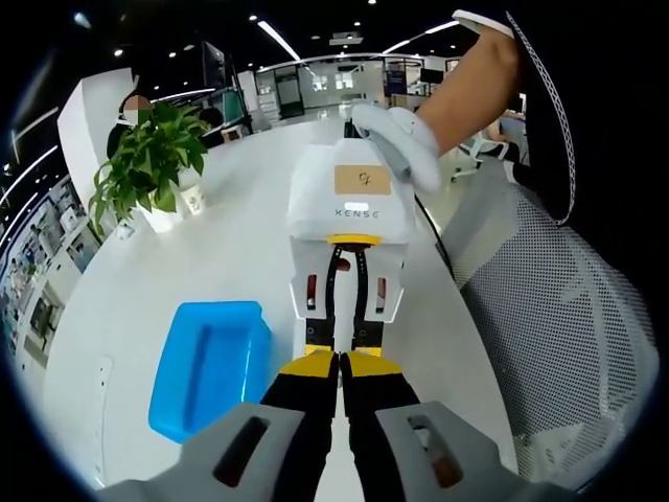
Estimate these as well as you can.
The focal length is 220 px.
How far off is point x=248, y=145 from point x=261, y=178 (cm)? Approx. 65.5 centimetres
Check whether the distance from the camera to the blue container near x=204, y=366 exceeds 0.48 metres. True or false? False
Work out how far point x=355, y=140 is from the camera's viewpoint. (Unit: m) Approx. 0.100 metres
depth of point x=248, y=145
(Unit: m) Approx. 1.079 metres
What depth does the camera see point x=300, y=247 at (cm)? Approx. 15.8 centimetres
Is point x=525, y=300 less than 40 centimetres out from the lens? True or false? True
